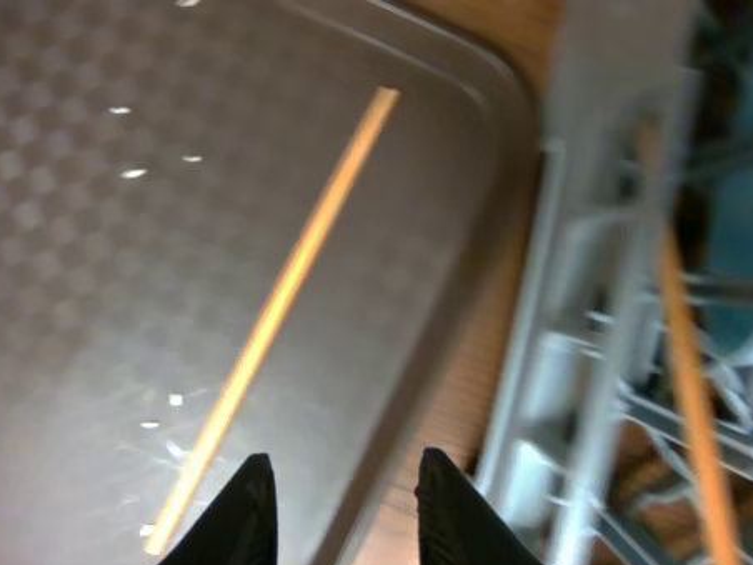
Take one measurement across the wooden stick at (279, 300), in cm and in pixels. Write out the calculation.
Real size ≈ 24.5 cm
Opposite edges: (150, 553), (389, 88)
Apparent size = √((389 − 150)² + (553 − 88)²) = 523 px
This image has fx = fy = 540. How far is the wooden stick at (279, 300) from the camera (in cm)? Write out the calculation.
Depth = focal length × real size ÷ apparent size = 540 × 24.5 ÷ 523 = 25.3 cm
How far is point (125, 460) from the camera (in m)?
0.255
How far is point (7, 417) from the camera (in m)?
0.256
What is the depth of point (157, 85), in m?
0.247
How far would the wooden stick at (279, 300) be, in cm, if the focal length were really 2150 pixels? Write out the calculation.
Depth = focal length × real size ÷ apparent size = 2150 × 24.5 ÷ 523 = 100.7 cm
